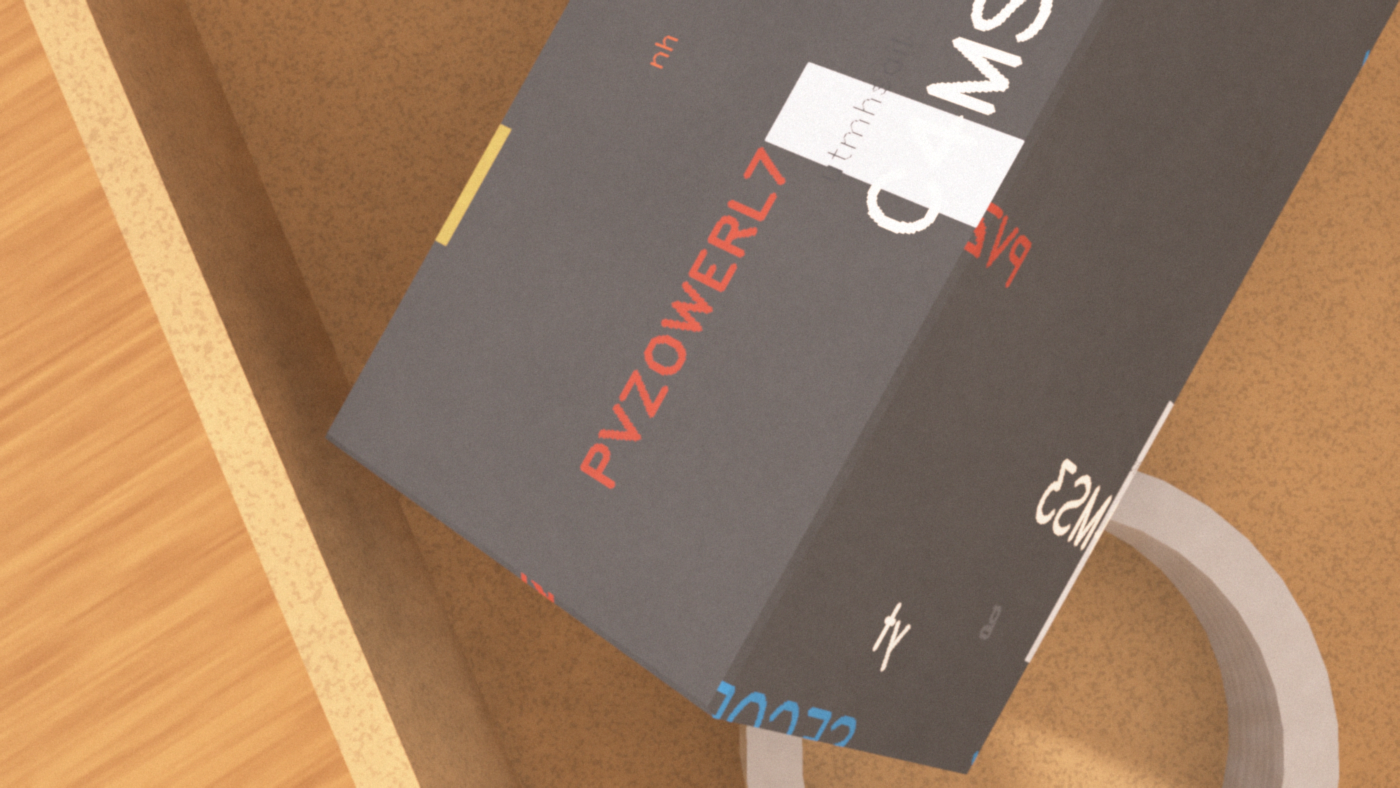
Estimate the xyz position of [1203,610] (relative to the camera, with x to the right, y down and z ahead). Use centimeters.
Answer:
(8.5, 3.7, 26.2)

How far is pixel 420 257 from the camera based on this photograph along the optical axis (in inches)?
10.57

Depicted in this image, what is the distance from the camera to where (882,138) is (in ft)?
0.552

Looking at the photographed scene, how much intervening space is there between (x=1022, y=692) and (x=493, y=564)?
0.307 feet

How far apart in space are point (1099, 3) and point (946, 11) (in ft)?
0.056

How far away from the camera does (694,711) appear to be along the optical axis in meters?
0.265

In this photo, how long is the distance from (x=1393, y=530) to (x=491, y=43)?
0.179m

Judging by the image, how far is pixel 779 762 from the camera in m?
0.241

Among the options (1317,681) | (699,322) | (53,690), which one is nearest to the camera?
(699,322)

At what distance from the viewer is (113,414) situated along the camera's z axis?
0.269 m

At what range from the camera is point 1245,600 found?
9.60 inches

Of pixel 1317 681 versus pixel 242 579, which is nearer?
pixel 1317 681

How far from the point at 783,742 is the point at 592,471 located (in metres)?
0.084

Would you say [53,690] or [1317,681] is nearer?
[1317,681]

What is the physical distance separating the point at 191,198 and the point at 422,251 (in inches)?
2.51

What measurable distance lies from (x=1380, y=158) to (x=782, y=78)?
0.147 meters

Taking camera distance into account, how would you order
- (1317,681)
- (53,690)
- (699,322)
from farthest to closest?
(53,690), (1317,681), (699,322)

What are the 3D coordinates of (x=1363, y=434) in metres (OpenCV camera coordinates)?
(0.116, 0.007, 0.270)

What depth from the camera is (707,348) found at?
6.77 inches

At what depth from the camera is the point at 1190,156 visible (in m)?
0.189

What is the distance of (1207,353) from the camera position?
0.270 m

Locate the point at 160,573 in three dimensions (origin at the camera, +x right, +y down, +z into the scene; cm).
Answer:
(-9.3, 3.1, 26.7)

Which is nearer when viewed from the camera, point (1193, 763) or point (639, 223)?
point (639, 223)
